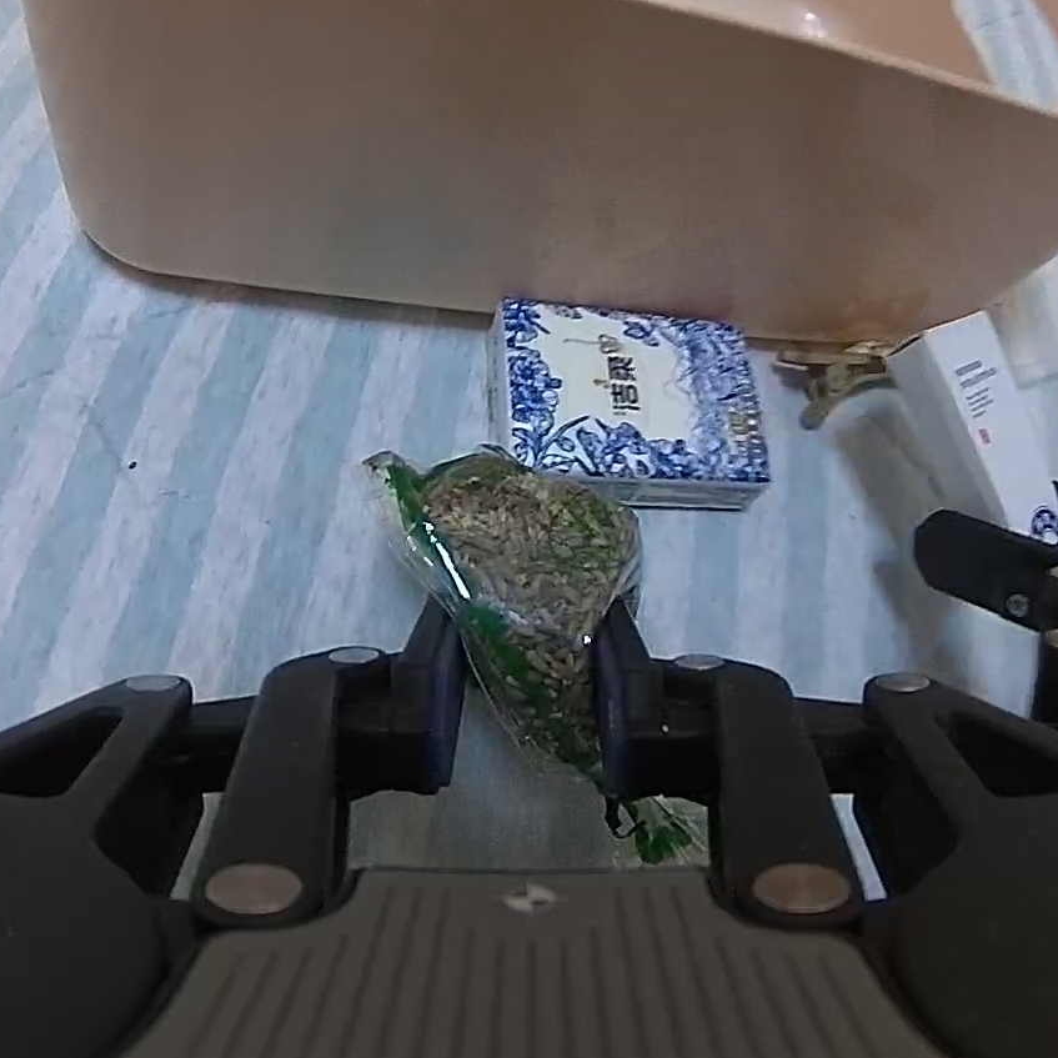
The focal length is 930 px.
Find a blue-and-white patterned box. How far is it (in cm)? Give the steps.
Position in the image: (630, 404)
Endpoints: (500, 383), (762, 417)
Size in the image = sqrt((762 - 500)^2 + (417 - 383)^2) = 264 px
Real size ≈ 6.4 cm
Distance from the camera = focal length * real size / size in the image = 930 * 6.4 / 264 = 22.5 cm
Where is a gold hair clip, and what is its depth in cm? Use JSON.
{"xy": [842, 372], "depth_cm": 24.7}
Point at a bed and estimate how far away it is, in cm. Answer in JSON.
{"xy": [841, 577], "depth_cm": 22.5}
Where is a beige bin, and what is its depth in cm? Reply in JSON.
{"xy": [530, 104], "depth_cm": 16.1}
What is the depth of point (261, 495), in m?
0.199
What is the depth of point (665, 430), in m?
0.210
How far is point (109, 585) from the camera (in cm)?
17.9
